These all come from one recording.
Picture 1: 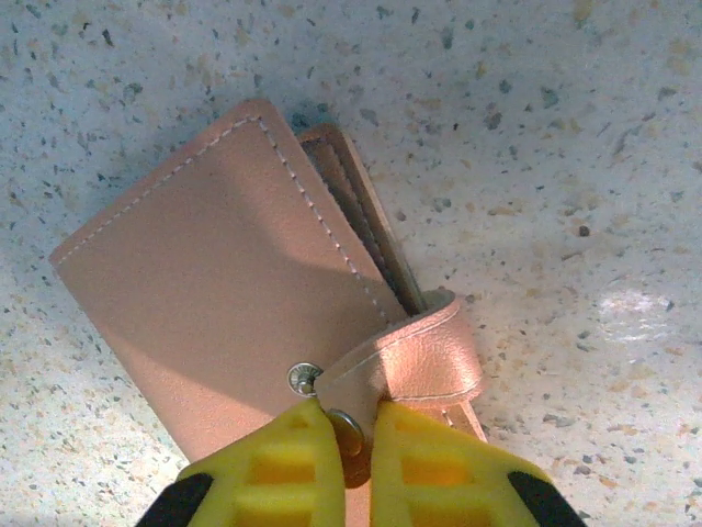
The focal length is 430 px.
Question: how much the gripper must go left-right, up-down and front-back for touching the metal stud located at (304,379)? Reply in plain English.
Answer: 0.5in to the left, 0.4in up and 0.1in forward, gripper frame.

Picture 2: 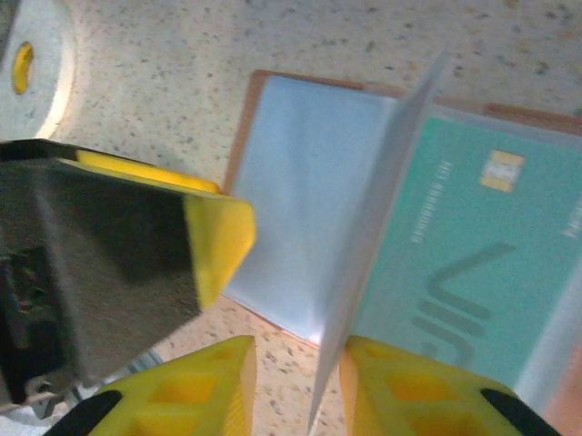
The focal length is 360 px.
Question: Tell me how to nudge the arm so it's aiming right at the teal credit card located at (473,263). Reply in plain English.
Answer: 2.2in to the right and 0.4in up in the end effector's frame.

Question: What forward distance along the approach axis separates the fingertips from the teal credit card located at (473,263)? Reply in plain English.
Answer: Approximately 1.0in.

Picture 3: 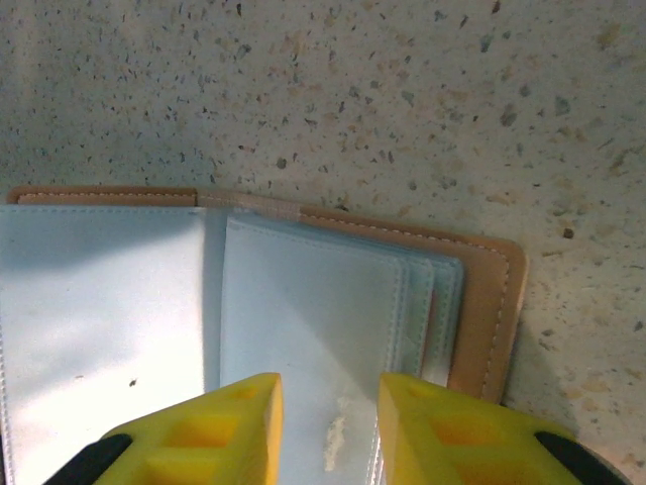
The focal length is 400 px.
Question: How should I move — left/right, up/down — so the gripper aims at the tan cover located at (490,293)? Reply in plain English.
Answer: Translate 1.4in to the right and 0.9in up.

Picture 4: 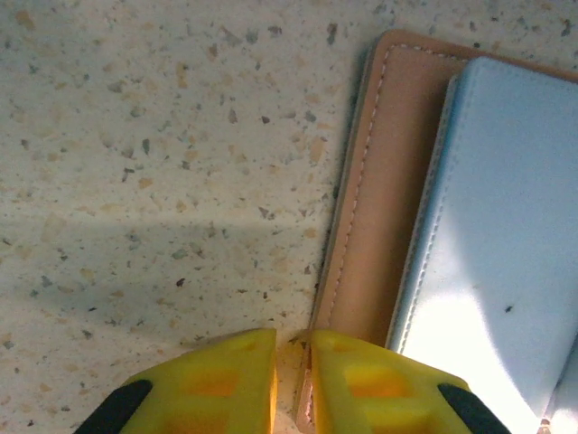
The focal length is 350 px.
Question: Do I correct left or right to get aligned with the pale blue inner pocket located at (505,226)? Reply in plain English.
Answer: The answer is right.

